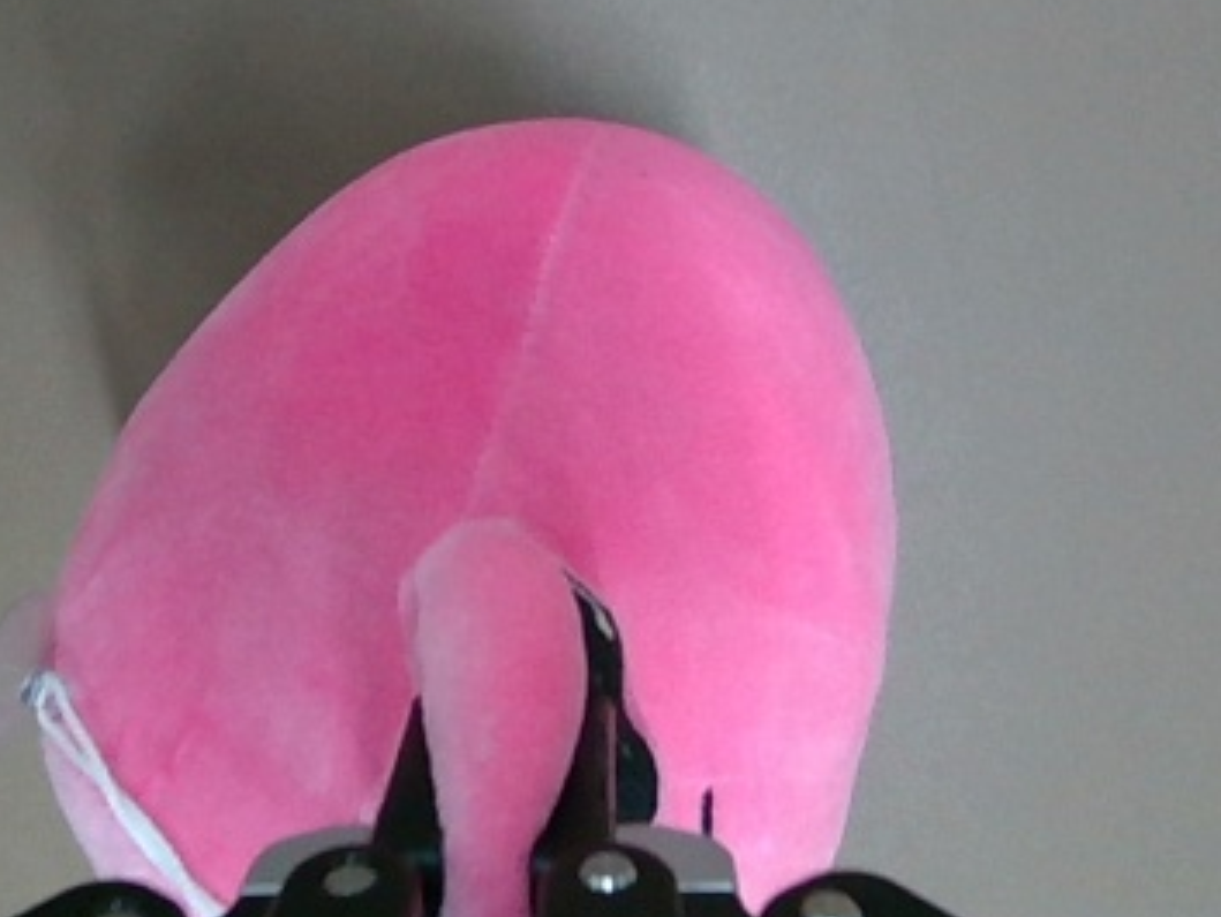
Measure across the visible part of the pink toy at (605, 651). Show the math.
True size ≈ 12.1 cm
Endpoints: (174, 361), (843, 811)
Apparent size = sqrt((843 - 174)^2 + (811 - 361)^2) = 806 px
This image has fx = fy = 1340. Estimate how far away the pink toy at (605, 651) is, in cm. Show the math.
Distance from the camera = focal length * true size / apparent size = 1340 * 12.1 / 806 = 20.1 cm
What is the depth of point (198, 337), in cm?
20.9
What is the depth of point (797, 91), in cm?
35.7
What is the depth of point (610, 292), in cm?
20.4
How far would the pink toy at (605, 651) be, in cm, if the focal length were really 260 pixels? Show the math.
Distance from the camera = focal length * true size / apparent size = 260 * 12.1 / 806 = 3.9 cm
